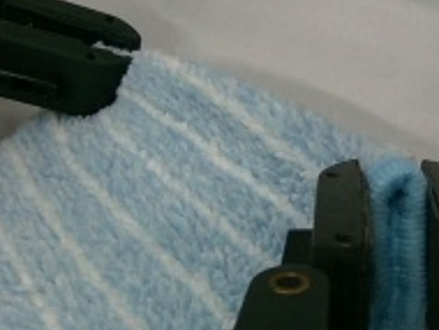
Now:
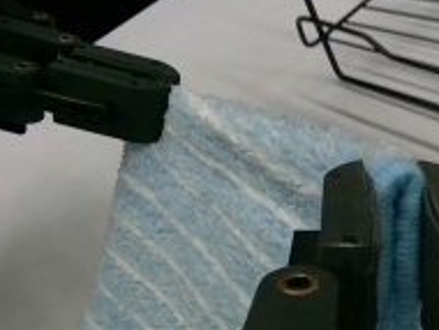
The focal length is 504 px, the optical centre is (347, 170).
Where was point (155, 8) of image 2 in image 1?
out of view
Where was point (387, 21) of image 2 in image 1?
out of view
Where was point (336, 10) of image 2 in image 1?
out of view
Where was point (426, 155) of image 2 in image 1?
out of view
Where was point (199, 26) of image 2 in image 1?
out of view
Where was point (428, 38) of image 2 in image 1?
out of view
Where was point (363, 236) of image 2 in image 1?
on the gripper
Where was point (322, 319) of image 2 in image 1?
on the gripper
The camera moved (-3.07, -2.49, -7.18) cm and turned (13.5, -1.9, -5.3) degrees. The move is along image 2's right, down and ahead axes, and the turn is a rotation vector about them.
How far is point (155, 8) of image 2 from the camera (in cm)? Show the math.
Same point in image 1: out of view, so can't triangulate
Estimated depth ≈ 53.2 cm
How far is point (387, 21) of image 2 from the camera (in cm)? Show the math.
Same point in image 1: out of view, so can't triangulate
Estimated depth ≈ 36.5 cm
